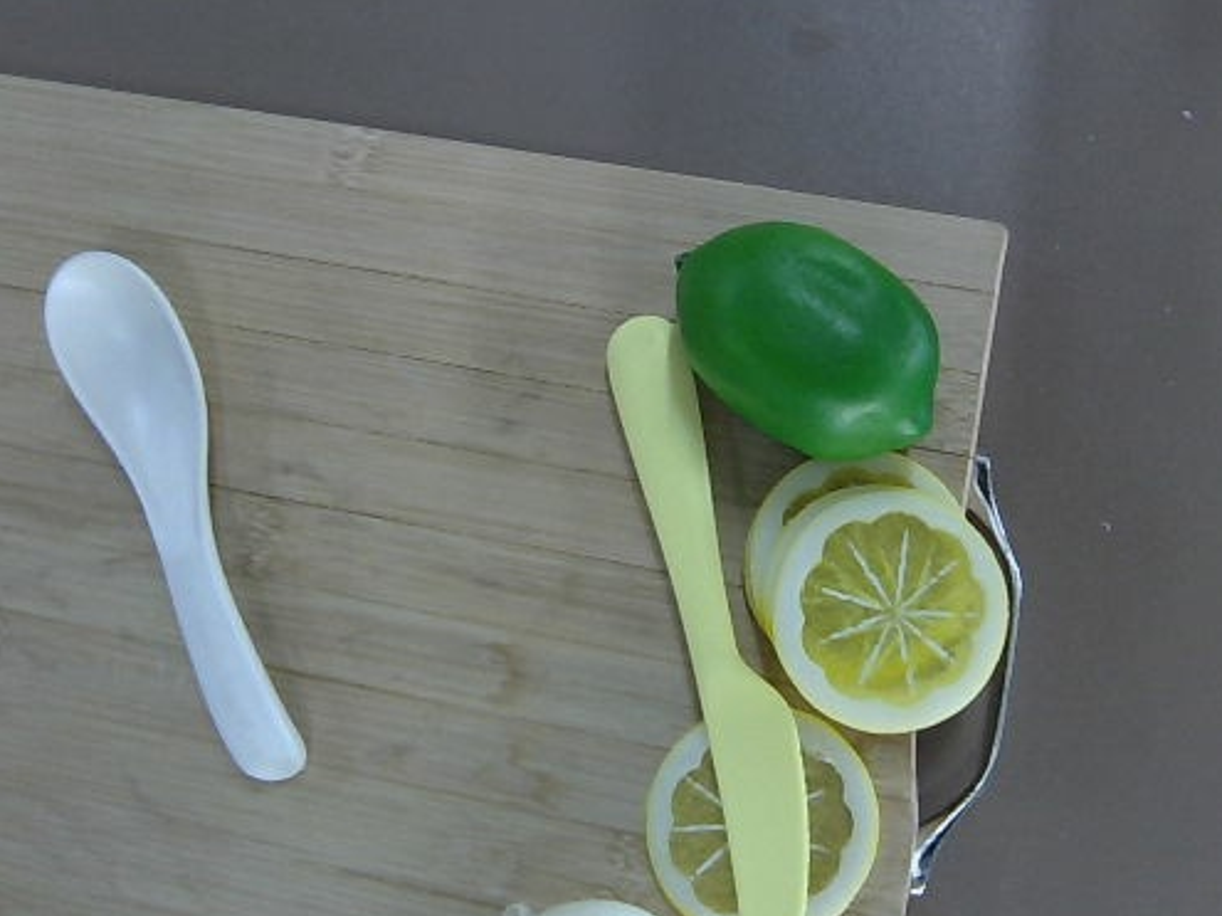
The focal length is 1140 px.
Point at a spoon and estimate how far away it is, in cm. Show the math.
Pixel: (114, 332)
Opposite edges: (80, 255), (303, 767)
Apparent size = sqrt((303 - 80)**2 + (767 - 255)**2) = 558 px
Physical size ~ 14.9 cm
Distance from the camera = focal length * physical size / apparent size = 1140 * 14.9 / 558 = 30.4 cm
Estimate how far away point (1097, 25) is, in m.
0.331
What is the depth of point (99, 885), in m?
0.305
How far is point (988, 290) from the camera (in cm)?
30.7
